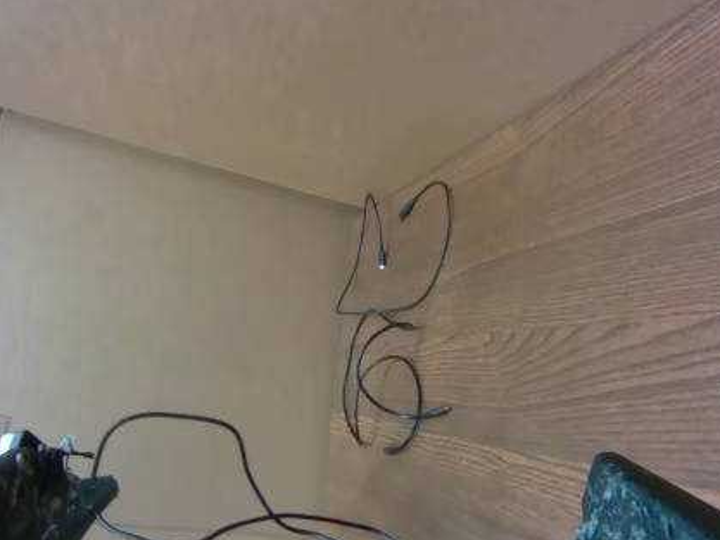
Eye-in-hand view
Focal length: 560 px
If I'm looking through this camera, how far away is the surface at column 368, row 192? Reply in plain English.
The camera is 96.9cm from the surface at column 368, row 192.

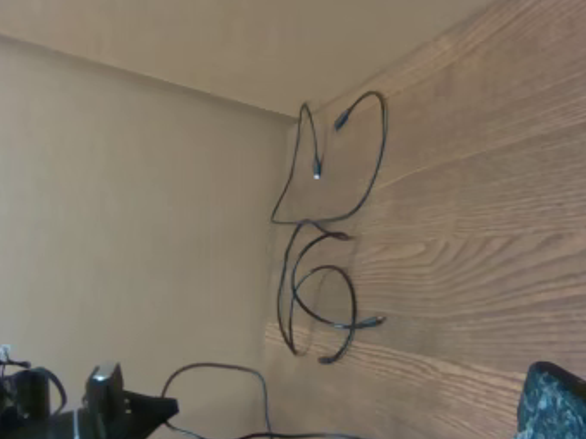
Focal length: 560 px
If I'm looking through this camera, how far away is the surface at column 409, row 370? Reply in plain English.
The camera is 63.7cm from the surface at column 409, row 370.

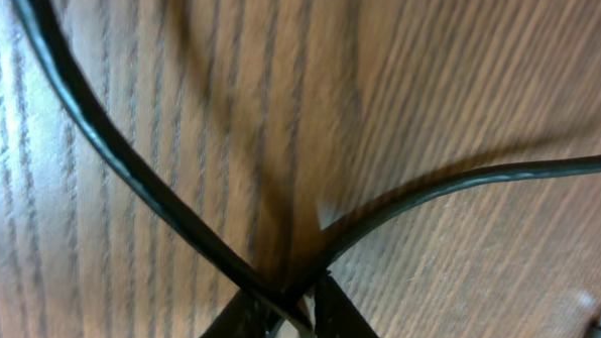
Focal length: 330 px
If I'm looking through this camera, how far away is the surface at column 536, row 117? Reply in plain English.
The camera is 9.4cm from the surface at column 536, row 117.

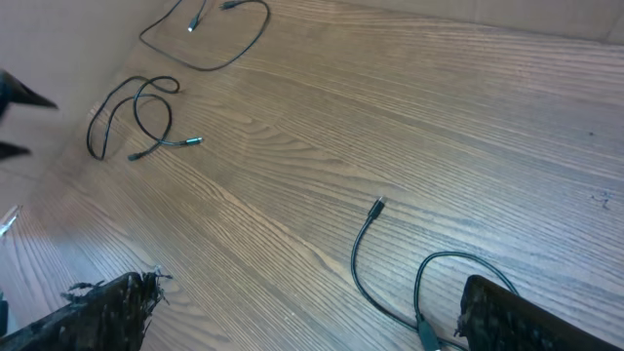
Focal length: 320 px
If I'm looking through this camera, how far away is the surface at column 526, row 195? Reply in plain English.
The camera is 34.0cm from the surface at column 526, row 195.

